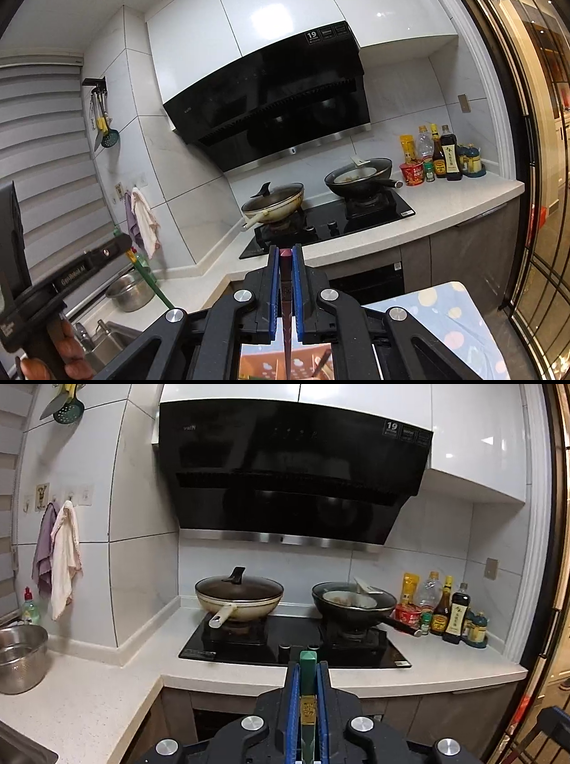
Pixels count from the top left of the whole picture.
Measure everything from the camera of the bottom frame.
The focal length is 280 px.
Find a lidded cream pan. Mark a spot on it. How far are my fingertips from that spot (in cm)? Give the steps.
Where the fingertips would meet: pixel (306, 668), depth ≈ 13.1 cm
Lidded cream pan: pixel (238, 595), depth ≈ 90.1 cm
Forward = object depth - fingertip depth = 90.1 - 13.1 = 77.0 cm
Right of the fingertips ≈ -22.6 cm
Down from the fingertips ≈ -3.4 cm
Total distance = sqrt(forward^2 + right^2 + down^2) = sqrt(77.0^2 + (-22.6)^2 + (-3.4)^2) = 80.3 cm
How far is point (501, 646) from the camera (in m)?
1.001
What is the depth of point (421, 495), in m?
1.219
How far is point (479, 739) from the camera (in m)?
0.933
